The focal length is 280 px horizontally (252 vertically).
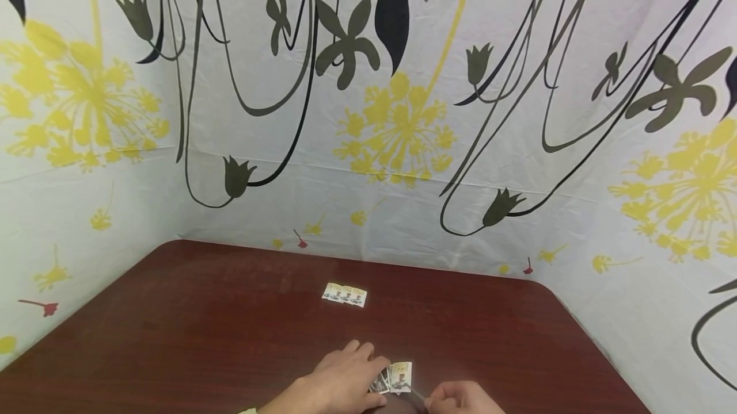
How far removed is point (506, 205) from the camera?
629 millimetres

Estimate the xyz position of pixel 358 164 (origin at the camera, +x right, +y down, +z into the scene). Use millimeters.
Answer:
(-8, -98, 577)

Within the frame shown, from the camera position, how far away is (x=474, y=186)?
607mm

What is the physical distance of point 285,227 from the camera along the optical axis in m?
0.67

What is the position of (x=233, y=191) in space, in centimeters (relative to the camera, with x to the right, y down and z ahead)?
(-29.0, -3.8, 61.9)

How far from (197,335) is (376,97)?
566 mm

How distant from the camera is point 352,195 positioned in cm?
61.8

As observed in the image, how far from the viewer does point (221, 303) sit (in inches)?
21.37

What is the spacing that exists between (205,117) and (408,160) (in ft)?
1.38

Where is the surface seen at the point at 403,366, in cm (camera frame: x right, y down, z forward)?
(6.8, 29.4, 45.3)

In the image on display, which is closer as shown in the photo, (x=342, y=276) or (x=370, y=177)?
(x=370, y=177)

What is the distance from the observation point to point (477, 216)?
64.5 centimetres

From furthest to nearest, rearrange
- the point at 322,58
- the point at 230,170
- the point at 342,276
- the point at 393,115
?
the point at 342,276 > the point at 230,170 > the point at 393,115 > the point at 322,58

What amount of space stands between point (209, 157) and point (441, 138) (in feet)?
1.59

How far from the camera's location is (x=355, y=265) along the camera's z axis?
0.70m

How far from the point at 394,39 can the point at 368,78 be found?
0.254ft

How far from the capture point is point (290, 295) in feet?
1.90

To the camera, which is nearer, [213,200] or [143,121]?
[143,121]

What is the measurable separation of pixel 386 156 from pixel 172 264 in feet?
1.80

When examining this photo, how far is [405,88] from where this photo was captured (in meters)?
0.51

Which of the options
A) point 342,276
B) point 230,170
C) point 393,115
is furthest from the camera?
point 342,276

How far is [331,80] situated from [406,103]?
0.485 ft

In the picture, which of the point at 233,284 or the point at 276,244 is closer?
the point at 233,284
